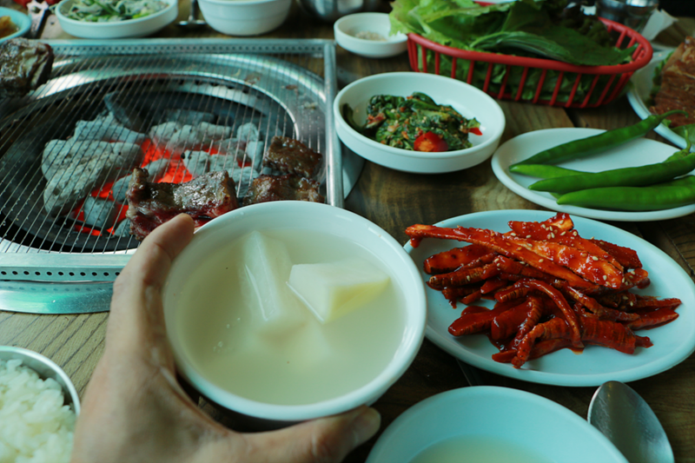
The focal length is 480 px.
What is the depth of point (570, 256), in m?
0.26
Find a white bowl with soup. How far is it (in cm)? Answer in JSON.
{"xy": [294, 310], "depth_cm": 20.5}
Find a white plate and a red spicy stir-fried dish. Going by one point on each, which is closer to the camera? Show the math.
White plate: pixel (437, 93), depth ~ 43.7 cm
Red spicy stir-fried dish: pixel (544, 288), depth ~ 25.6 cm
Depths: 25.6 < 43.7
Closer to the camera: red spicy stir-fried dish
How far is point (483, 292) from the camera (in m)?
0.27
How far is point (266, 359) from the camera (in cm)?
19.4
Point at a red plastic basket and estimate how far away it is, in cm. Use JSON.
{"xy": [539, 70], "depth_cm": 44.4}
